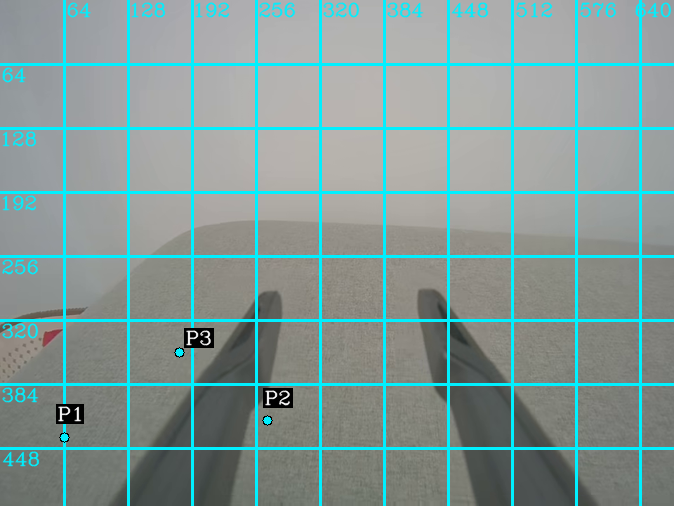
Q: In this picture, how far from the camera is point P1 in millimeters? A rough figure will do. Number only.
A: 234
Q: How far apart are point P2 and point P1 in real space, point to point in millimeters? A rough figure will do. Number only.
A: 140
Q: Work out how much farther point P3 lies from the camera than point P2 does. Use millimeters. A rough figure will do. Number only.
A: 57
